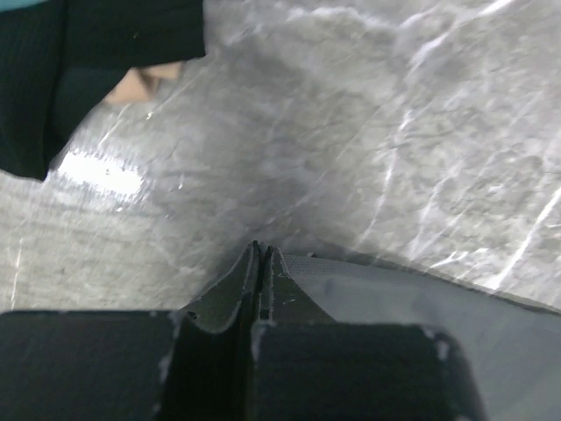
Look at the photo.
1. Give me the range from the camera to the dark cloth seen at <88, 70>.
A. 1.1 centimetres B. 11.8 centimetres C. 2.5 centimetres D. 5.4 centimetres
B. 11.8 centimetres
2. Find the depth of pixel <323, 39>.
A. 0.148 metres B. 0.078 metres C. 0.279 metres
A. 0.148 metres
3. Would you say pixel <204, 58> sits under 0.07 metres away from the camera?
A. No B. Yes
A. No
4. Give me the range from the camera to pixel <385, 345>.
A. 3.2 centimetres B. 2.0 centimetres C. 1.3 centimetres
A. 3.2 centimetres
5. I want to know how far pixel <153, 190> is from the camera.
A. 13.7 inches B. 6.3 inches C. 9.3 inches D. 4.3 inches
B. 6.3 inches
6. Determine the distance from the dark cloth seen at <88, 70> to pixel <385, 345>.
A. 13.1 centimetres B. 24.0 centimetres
A. 13.1 centimetres
